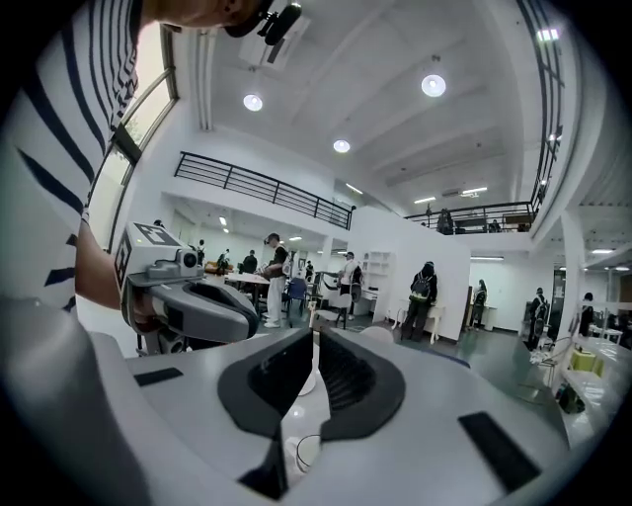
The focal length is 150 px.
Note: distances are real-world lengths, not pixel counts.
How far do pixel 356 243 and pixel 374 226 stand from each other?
0.84m

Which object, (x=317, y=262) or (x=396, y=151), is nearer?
(x=396, y=151)

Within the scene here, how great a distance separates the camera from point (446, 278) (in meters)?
2.58

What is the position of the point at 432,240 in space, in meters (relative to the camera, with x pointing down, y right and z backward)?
(-0.299, 2.669, -2.969)

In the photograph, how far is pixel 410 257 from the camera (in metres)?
3.38

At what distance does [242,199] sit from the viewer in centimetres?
365.6

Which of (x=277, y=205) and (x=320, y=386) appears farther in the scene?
(x=277, y=205)

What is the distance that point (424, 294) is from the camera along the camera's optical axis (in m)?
2.54

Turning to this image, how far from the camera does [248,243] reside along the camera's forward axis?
6.80 m

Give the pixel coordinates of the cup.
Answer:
[309, 452]

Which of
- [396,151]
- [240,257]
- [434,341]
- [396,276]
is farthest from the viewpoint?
[240,257]

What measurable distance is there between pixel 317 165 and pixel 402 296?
5.05 m

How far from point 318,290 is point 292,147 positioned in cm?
469.5

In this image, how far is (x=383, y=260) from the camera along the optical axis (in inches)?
154.49

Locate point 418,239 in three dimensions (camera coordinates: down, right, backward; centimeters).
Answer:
(-34.1, 248.5, -326.4)

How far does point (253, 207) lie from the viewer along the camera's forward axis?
381.0 centimetres

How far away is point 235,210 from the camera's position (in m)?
3.90

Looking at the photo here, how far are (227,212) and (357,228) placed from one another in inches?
170.21
